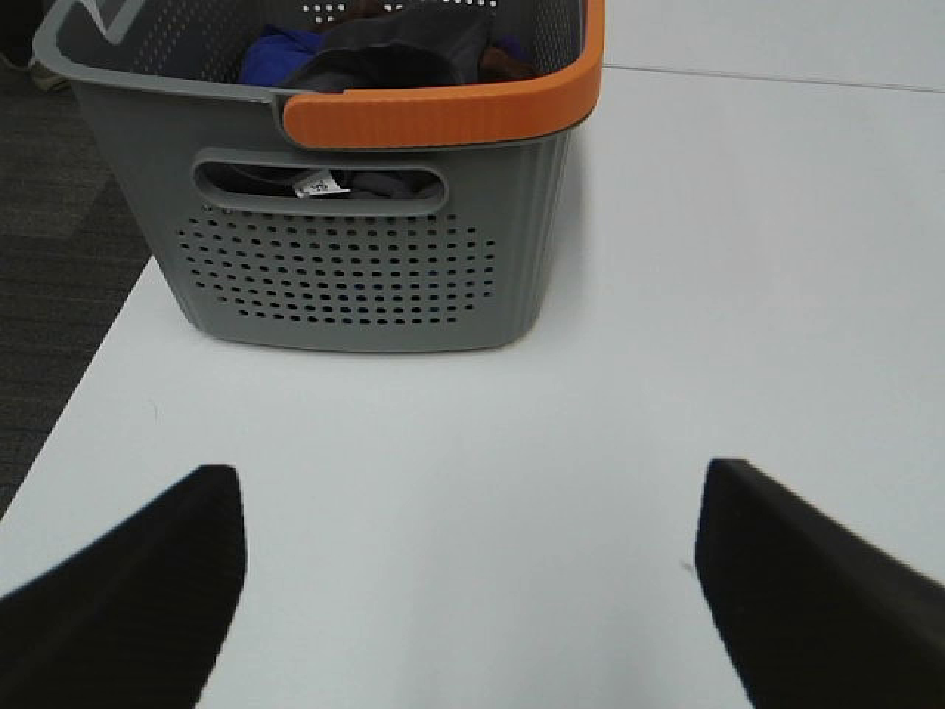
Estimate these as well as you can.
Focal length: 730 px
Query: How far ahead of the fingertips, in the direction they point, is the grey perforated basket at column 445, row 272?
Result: 28.1 cm forward.
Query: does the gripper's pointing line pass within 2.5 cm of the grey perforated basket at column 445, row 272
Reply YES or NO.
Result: NO
